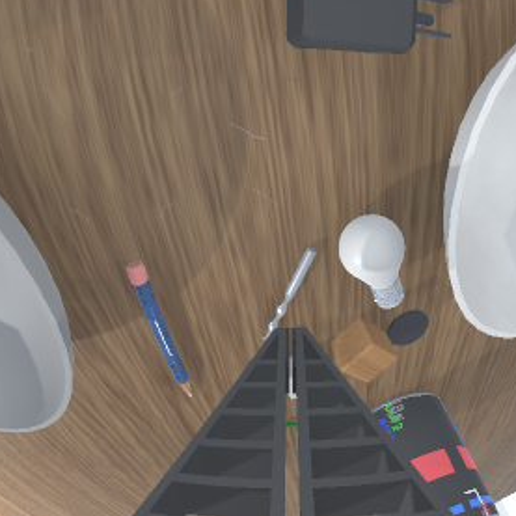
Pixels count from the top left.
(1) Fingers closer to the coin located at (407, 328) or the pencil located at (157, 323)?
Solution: The pencil
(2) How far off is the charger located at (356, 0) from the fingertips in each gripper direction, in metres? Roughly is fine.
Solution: 0.02 m right, then 0.11 m up, then 0.01 m back
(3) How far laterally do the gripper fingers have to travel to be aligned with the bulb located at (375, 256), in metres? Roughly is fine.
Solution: 0.03 m right
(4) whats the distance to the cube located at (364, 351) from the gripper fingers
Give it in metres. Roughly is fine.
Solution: 0.06 m
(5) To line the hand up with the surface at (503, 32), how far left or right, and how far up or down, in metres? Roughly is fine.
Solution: 0.09 m right, then 0.12 m up
